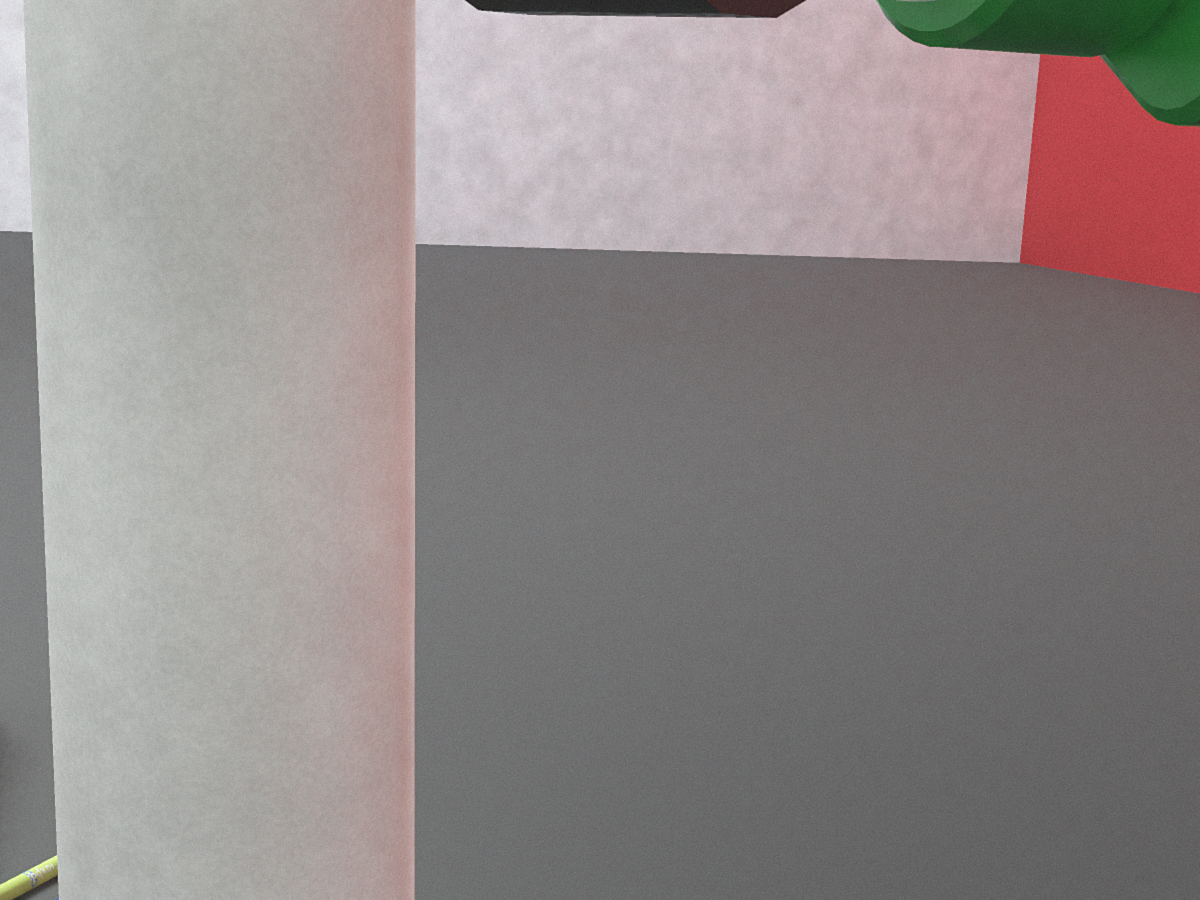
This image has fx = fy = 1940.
Question: what is distance of the point at (718, 609) to the camera
Answer: 1.28 metres

Question: what is distance of the point at (11, 896) to the camera
Answer: 0.76 metres

Question: what is distance of the point at (39, 872) to the camera
Answer: 0.78 metres

Question: what is distance of the point at (816, 103) to the camera
Answer: 4.53 metres

